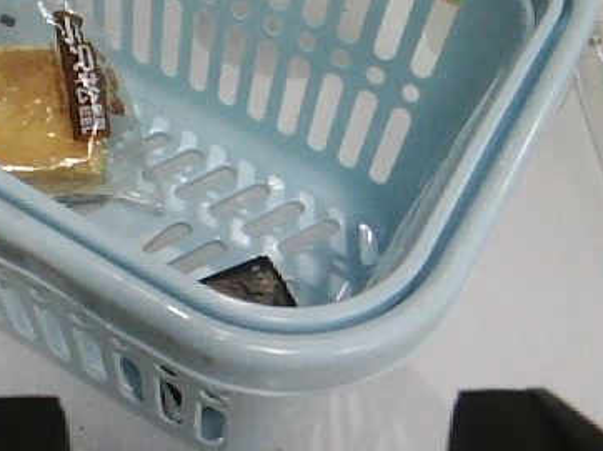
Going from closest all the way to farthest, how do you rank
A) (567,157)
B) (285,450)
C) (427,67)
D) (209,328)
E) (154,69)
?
(209,328)
(285,450)
(427,67)
(154,69)
(567,157)

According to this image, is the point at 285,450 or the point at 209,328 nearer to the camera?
the point at 209,328

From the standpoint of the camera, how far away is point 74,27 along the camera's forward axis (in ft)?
1.284

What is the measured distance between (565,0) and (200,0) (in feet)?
0.604

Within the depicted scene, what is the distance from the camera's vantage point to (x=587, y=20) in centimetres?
29.3

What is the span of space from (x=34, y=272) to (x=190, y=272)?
0.195 metres

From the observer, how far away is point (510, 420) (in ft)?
0.322

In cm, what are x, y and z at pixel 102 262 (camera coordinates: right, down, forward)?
(-5.2, 1.0, 21.1)

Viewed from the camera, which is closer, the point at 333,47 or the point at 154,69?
the point at 333,47

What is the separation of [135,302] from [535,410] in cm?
12.8

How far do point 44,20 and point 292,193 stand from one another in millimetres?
178

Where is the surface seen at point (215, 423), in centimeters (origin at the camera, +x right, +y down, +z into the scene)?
(-3.8, 8.7, 35.9)

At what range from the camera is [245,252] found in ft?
1.402

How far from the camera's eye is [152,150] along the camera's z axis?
0.458 meters

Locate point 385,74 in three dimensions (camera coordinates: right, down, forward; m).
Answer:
(0.039, -0.071, 0.388)

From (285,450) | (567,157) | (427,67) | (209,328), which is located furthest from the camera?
(567,157)

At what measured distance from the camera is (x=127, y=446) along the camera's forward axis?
0.370 metres

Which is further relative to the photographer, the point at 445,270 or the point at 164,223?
the point at 164,223

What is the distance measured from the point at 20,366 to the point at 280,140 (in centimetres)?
18.1

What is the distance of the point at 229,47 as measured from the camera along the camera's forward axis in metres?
0.425

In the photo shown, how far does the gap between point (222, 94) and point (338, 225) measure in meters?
0.097

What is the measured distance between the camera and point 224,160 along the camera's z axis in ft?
1.510

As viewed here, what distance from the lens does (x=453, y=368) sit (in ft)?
1.377
